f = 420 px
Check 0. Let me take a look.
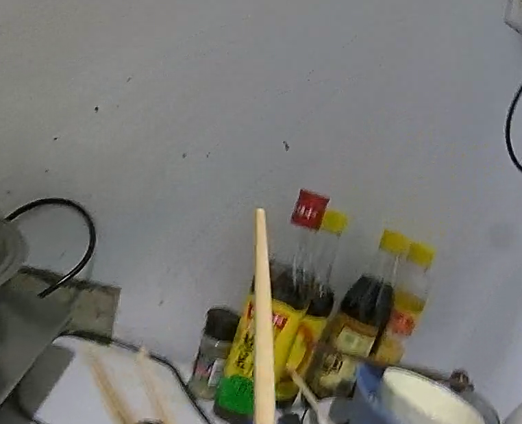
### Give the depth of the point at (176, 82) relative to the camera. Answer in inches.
18.7 in.

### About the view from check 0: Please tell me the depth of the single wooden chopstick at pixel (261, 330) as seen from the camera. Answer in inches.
6.3 in.

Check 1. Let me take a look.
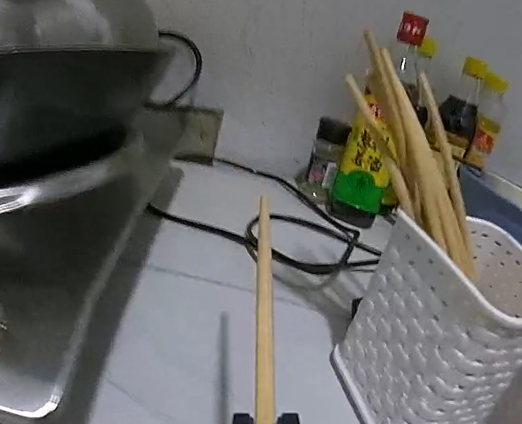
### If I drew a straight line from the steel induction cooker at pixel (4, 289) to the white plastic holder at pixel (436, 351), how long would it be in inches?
7.9 in.

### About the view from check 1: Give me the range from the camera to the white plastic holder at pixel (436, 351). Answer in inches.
7.2 in.

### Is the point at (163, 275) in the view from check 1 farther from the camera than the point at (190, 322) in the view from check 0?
No.

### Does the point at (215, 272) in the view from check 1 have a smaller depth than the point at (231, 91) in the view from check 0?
Yes.

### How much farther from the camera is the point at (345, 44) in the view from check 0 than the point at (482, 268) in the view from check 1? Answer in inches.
8.4 in.

